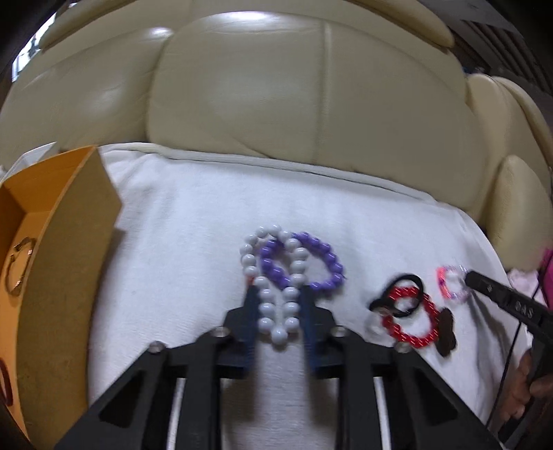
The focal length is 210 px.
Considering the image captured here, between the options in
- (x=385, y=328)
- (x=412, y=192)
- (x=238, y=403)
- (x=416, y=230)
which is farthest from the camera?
(x=412, y=192)

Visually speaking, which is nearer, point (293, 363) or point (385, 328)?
point (293, 363)

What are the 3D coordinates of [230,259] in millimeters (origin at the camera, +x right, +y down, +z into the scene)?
(-33, 16, 150)

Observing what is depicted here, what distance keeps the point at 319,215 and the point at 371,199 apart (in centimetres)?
9.1

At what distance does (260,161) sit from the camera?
0.244 metres

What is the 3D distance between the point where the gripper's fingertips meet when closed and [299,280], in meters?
0.019

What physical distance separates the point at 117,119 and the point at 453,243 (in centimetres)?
53.1

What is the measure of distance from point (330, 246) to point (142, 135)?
1.020 feet

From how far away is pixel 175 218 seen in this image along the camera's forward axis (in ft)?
0.547

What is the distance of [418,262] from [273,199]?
0.165m

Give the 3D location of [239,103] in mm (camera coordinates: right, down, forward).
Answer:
(-45, -164, 220)

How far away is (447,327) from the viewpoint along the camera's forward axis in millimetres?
124

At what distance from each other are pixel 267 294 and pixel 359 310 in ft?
0.227

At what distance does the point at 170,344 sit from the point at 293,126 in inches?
9.81

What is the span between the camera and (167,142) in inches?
9.57

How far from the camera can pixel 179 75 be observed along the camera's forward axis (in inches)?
8.30

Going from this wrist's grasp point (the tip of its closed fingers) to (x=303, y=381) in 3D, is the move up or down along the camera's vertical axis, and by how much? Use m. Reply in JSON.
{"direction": "down", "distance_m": 0.049}

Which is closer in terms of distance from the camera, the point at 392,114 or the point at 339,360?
the point at 339,360

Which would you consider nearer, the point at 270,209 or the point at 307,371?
the point at 307,371

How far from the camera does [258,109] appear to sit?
0.223m

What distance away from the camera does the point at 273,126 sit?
23.1 cm

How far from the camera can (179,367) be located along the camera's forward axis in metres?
0.064

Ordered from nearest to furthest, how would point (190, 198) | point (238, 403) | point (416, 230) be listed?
point (238, 403) → point (190, 198) → point (416, 230)

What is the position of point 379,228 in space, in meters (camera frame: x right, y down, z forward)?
(0.109, -0.010, 0.206)

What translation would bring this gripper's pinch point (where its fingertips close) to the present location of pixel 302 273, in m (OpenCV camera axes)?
(0.019, -0.009, 0.019)

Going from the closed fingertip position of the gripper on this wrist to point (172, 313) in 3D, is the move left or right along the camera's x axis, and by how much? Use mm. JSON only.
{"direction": "left", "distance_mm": 65}

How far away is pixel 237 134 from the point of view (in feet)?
0.772
